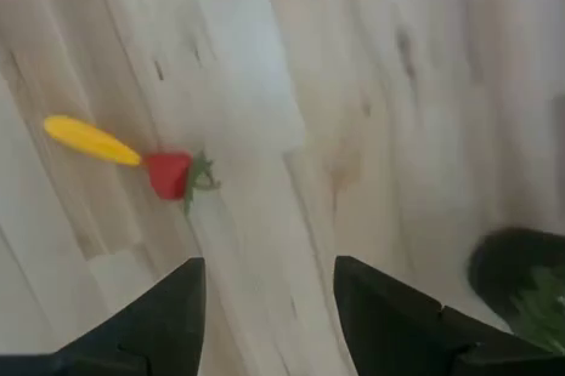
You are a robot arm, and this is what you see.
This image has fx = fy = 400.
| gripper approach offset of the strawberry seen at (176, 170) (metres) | 0.142 |
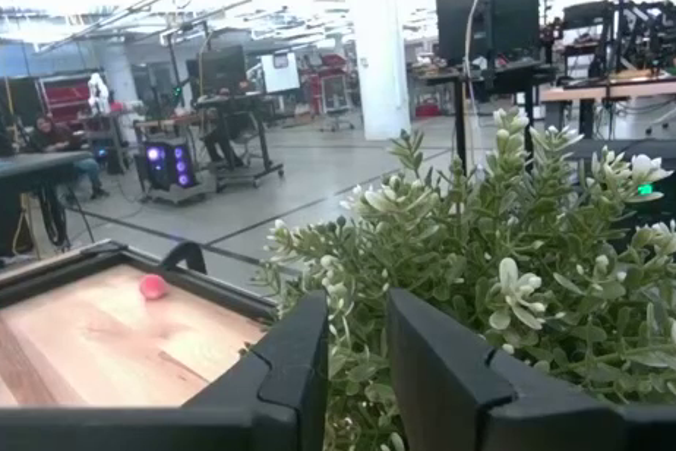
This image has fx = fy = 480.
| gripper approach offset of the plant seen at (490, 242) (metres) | 0.046 |
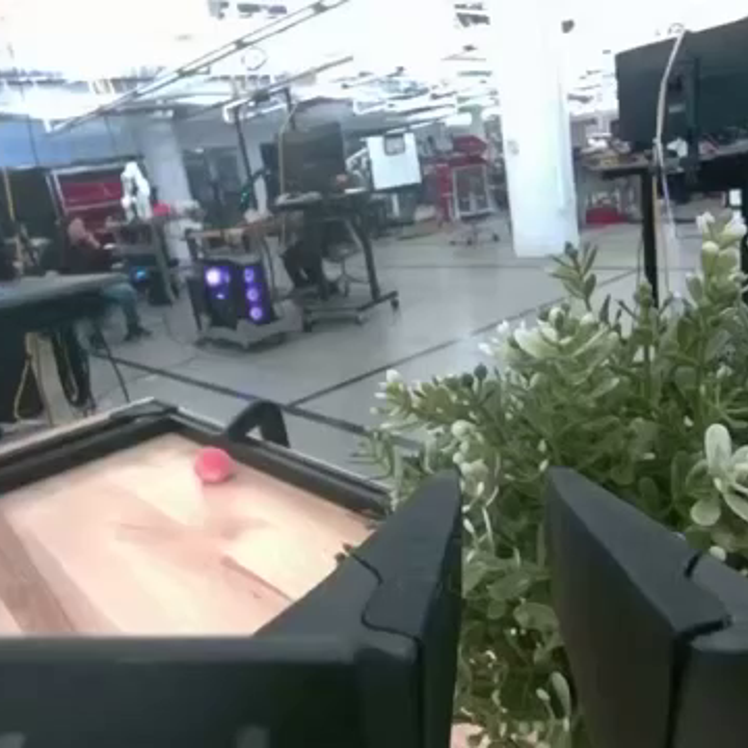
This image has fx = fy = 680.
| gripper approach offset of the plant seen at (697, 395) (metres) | 0.047 |
